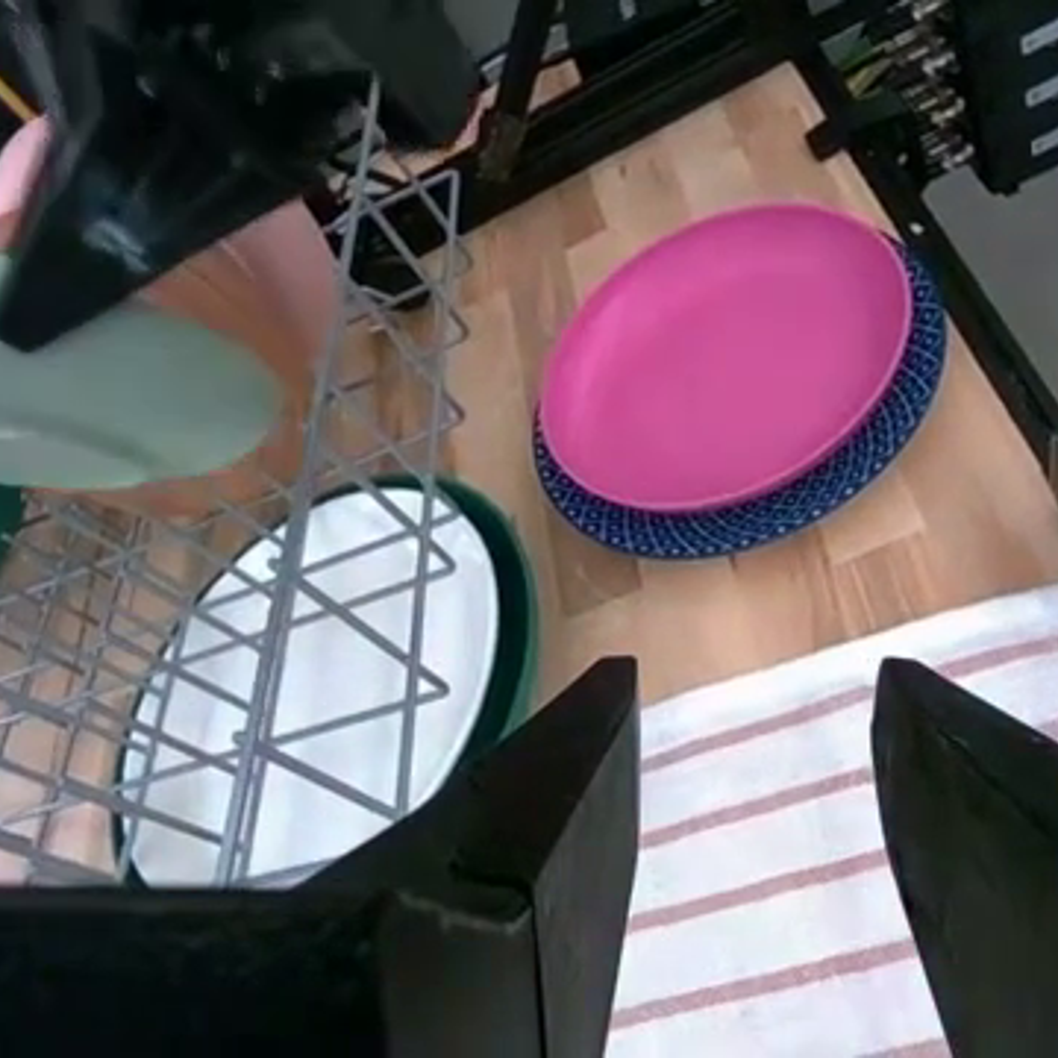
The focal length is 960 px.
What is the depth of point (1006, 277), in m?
1.350
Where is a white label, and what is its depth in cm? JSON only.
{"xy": [1033, 45], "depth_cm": 64.8}
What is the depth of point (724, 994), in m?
0.343
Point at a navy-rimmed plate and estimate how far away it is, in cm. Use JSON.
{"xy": [706, 533], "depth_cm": 43.7}
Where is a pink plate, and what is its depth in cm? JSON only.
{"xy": [727, 354], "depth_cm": 50.1}
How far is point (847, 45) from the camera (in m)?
0.637
